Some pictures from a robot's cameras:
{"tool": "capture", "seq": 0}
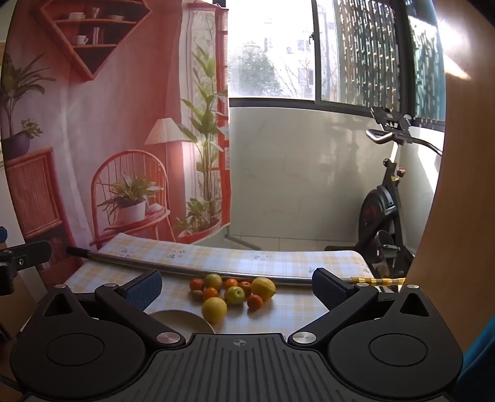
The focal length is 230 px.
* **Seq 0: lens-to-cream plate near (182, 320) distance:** 0.476 m
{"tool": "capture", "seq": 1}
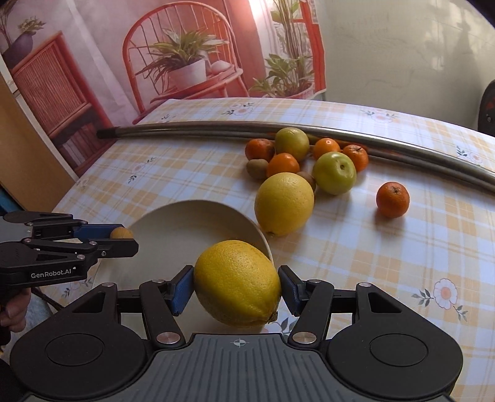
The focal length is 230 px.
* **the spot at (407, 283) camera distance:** 0.160 m
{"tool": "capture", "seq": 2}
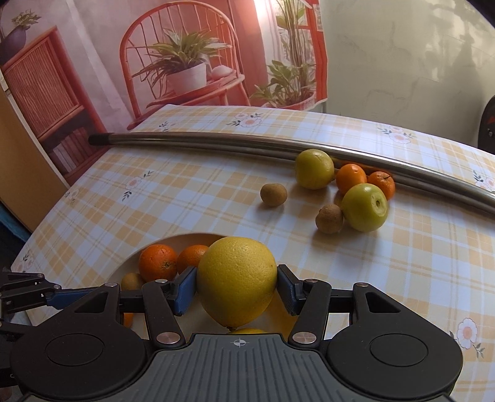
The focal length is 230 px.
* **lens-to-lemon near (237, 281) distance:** 0.113 m
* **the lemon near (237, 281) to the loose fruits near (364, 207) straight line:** 0.142 m
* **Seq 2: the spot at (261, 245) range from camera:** 0.131 m
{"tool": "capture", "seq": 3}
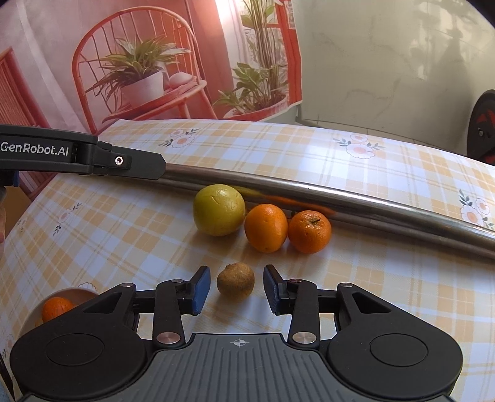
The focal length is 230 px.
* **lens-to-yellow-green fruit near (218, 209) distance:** 0.191 m
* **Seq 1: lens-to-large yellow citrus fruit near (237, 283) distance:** 0.111 m
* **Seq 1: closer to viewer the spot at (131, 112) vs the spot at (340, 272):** the spot at (340, 272)
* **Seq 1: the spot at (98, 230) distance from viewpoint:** 0.217 m
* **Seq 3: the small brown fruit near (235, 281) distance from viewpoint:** 0.161 m
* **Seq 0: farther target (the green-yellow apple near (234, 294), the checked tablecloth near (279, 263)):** the checked tablecloth
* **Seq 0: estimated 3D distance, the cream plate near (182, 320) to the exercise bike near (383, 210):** 1.196 m
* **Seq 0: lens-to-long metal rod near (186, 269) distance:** 0.636 m
